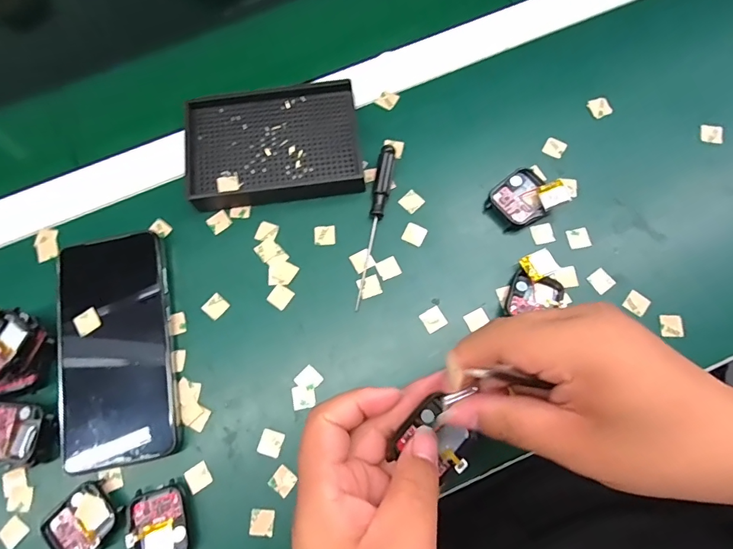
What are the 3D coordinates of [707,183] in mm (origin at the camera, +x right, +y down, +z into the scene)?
(269, -72, 341)

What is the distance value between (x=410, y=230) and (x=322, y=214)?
2.78 inches

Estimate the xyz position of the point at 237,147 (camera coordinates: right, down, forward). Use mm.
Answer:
(-103, -102, 345)

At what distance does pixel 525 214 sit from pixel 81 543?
378mm

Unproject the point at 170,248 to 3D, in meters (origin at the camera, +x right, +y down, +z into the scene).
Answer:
(-0.155, -0.021, 0.343)

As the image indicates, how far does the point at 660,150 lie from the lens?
352 mm

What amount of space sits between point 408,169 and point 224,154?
0.147m

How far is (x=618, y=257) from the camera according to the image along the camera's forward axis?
0.328 m

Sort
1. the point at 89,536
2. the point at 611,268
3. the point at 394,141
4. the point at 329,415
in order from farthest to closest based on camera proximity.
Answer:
the point at 394,141 → the point at 611,268 → the point at 89,536 → the point at 329,415

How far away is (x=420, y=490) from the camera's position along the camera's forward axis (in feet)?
0.666

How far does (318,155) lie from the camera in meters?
0.342

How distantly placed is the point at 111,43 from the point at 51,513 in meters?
2.019

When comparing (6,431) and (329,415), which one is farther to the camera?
(6,431)

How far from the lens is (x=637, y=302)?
12.39 inches

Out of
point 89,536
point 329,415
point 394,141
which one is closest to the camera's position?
point 329,415

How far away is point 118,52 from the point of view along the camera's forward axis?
1.787m

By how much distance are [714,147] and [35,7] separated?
1.906 m

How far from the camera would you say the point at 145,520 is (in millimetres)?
280

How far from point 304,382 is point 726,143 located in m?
0.383

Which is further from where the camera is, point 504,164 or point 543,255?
point 504,164

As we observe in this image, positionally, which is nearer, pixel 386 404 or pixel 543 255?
pixel 386 404

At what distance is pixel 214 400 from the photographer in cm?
30.7

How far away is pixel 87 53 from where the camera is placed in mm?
1729
